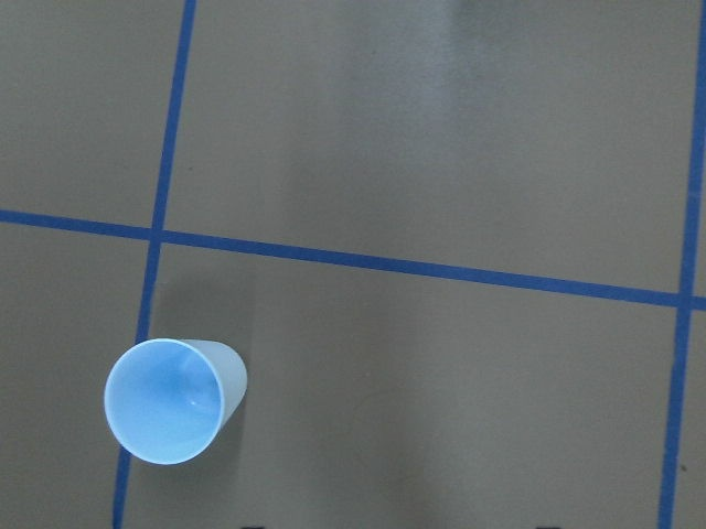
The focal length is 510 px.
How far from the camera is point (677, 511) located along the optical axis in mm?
359

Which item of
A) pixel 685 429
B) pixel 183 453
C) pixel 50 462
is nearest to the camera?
pixel 183 453

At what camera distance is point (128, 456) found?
0.41 m

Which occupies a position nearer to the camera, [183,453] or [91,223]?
[183,453]

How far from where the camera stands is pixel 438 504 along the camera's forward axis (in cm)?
37.8

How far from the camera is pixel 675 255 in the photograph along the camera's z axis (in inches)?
14.55

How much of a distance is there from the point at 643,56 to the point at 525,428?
0.950ft

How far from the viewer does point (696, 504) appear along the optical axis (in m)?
0.36

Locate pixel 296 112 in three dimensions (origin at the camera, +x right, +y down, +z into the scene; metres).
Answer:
(-0.044, -0.121, 0.407)

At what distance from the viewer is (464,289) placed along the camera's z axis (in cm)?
38.5

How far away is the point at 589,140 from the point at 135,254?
365mm

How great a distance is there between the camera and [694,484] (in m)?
0.36

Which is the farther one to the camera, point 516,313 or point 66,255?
point 66,255

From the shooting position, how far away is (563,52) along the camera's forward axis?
38.6 cm

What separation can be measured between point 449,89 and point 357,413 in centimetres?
25.9

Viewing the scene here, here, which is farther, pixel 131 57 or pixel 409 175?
pixel 131 57

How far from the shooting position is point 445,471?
1.244ft

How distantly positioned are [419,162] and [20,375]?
368 mm

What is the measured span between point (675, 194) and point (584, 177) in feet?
0.21

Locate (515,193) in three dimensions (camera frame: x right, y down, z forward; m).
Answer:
(0.124, -0.053, 0.385)

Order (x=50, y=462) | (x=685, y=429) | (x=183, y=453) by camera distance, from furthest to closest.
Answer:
1. (x=50, y=462)
2. (x=685, y=429)
3. (x=183, y=453)

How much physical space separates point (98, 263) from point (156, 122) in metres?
0.12

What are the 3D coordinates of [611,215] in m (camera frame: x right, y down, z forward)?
(0.192, -0.036, 0.376)
